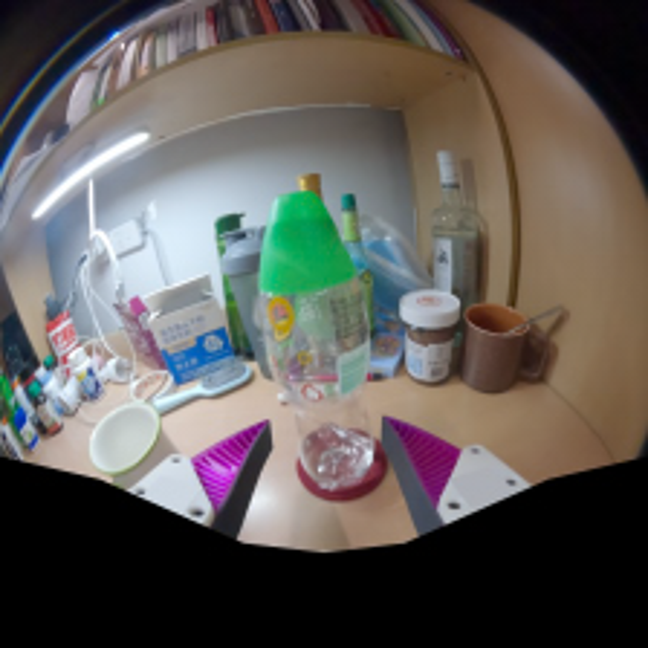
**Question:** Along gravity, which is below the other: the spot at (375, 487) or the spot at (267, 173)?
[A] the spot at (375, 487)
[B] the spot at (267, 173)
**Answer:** A

